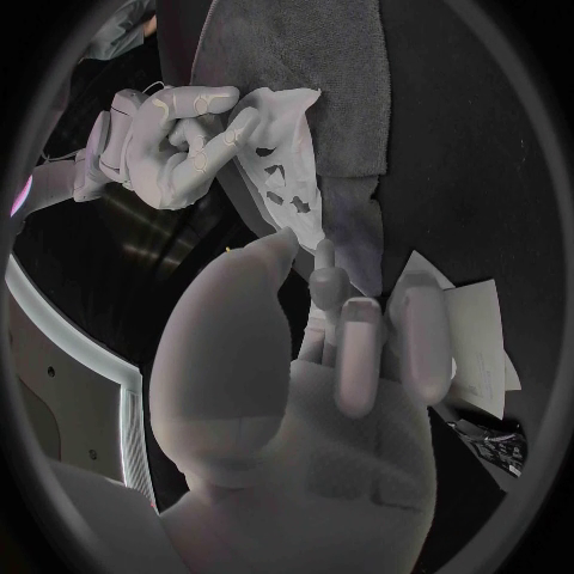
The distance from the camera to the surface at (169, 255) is nine hundred ninety-seven millimetres.
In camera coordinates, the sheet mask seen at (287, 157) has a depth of one hundred forty-nine millimetres.
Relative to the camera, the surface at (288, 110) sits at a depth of one hundred three millimetres.
